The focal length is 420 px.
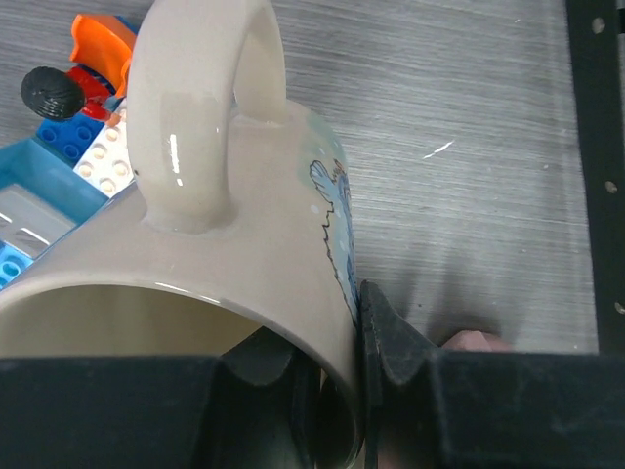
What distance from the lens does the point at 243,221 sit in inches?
4.13

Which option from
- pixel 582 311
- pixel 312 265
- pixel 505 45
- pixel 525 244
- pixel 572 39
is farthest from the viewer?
pixel 582 311

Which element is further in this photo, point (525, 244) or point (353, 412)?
point (525, 244)

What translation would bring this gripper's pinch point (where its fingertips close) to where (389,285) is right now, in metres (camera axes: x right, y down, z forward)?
(0.055, 0.024, 0.200)

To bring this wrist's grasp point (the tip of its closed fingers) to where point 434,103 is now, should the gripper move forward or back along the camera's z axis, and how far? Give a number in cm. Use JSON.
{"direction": "forward", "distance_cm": 13.7}

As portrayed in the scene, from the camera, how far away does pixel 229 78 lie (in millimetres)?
85

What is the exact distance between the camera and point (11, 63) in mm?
289

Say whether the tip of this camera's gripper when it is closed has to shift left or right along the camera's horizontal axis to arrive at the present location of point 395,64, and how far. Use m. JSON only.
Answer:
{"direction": "right", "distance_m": 0.046}

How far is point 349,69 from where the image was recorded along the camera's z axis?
0.918 ft

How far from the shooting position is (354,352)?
0.106 meters

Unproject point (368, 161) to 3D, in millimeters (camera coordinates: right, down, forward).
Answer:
(41, -53, 306)

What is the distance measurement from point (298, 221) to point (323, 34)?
20.1 centimetres

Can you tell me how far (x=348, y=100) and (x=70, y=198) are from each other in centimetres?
19.7

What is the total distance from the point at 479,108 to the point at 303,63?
0.125 metres

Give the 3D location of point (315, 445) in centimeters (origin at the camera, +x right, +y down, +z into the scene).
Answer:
(0.1, 5.4, 10.7)

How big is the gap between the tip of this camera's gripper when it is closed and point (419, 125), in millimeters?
185

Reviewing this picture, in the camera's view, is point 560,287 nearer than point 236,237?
No

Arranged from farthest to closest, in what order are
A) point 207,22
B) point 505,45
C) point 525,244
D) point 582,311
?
point 582,311 → point 525,244 → point 505,45 → point 207,22

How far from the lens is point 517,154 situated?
0.977 ft

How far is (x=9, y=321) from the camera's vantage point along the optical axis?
10.3cm

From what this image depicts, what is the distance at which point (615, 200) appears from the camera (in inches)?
9.81

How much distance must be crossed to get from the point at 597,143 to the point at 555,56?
0.066 metres

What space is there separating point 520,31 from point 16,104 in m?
0.340

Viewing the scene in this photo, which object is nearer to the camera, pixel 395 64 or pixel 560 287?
pixel 395 64

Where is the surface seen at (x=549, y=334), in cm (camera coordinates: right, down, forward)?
(21.5, 9.1, 36.5)

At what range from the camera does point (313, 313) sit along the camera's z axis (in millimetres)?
97

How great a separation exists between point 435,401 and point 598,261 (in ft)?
1.071
